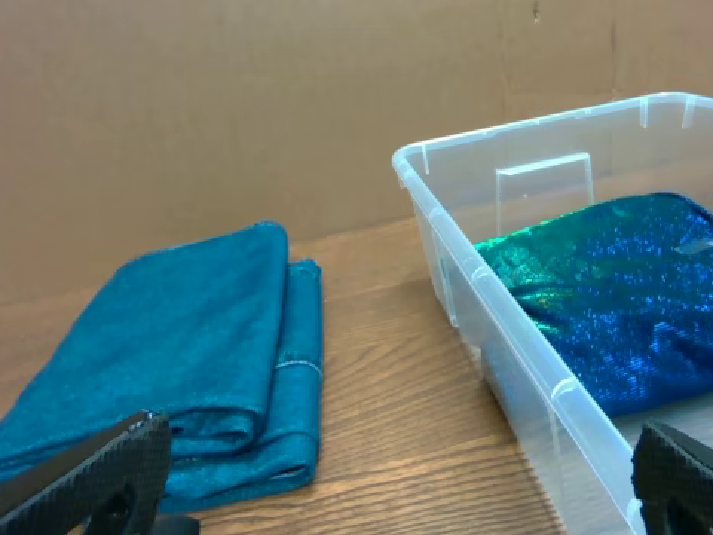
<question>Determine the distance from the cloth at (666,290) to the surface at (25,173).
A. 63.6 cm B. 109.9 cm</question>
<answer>A</answer>
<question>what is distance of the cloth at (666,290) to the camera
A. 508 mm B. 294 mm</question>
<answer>B</answer>
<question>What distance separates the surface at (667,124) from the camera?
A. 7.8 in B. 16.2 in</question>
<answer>B</answer>
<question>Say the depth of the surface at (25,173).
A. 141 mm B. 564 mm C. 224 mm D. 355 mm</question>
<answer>B</answer>
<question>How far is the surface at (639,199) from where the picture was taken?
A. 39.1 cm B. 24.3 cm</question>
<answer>A</answer>
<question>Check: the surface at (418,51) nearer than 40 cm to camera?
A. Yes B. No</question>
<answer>B</answer>
